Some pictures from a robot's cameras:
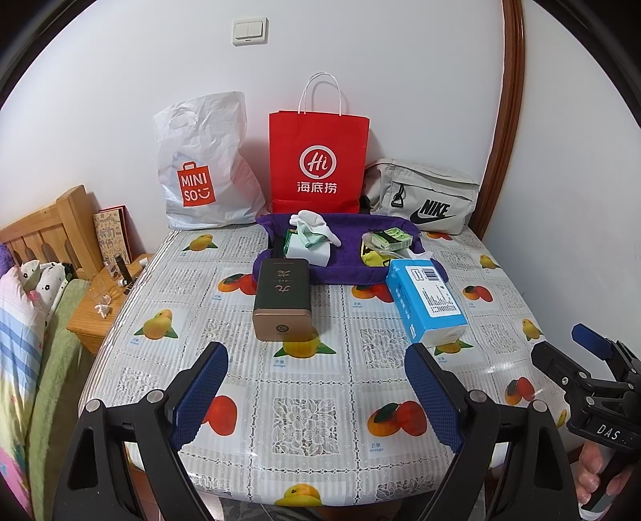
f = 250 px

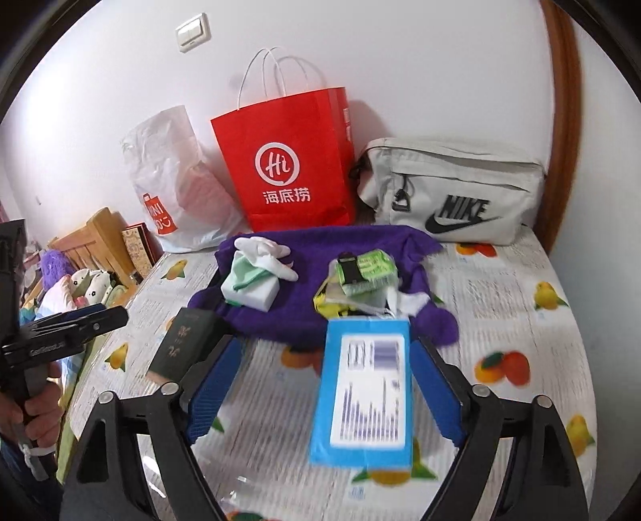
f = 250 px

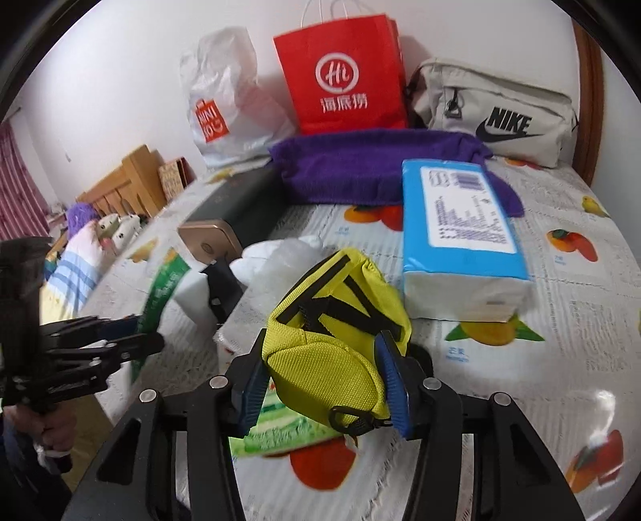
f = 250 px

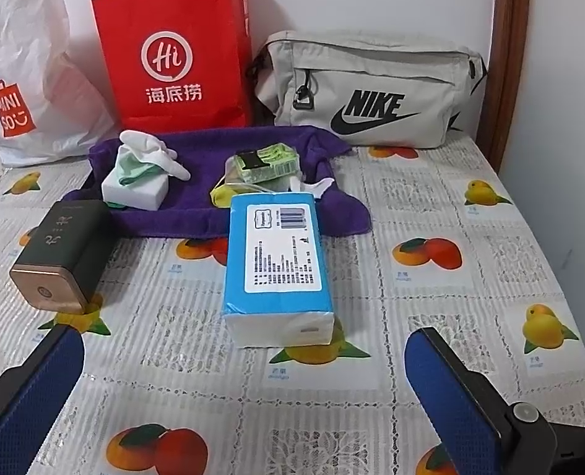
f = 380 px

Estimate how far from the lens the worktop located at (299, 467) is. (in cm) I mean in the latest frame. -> 25.4
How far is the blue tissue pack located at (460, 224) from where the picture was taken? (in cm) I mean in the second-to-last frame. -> 15.3
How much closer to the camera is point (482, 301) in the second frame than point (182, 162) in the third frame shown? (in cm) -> 44.8
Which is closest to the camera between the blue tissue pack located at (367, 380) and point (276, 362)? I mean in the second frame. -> blue tissue pack located at (367, 380)
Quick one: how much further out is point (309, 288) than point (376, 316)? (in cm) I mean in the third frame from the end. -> 9.3
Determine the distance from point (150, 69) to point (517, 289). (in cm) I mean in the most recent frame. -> 60.2
